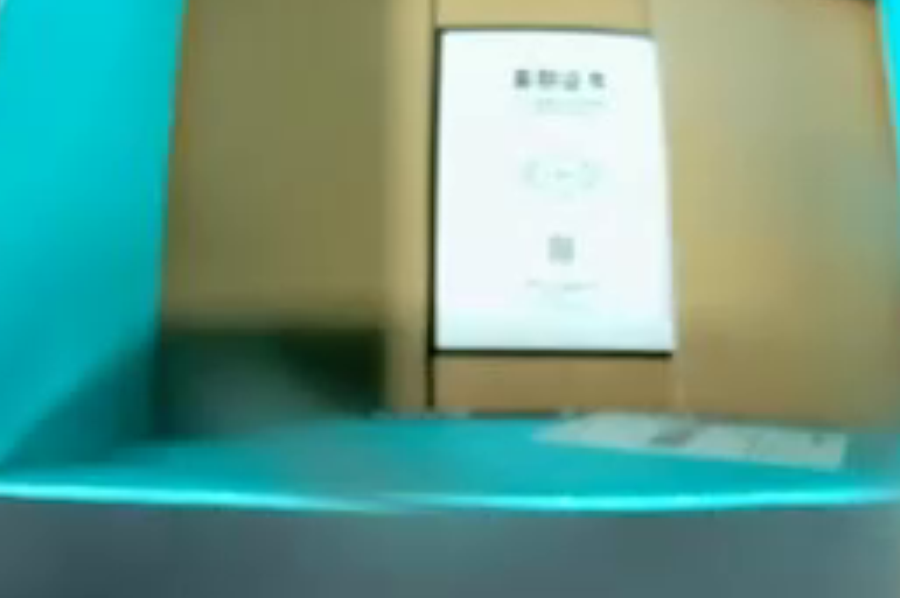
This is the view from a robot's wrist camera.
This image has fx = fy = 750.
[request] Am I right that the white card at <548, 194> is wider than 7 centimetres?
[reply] Yes
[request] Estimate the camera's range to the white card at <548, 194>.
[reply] 34.6 centimetres
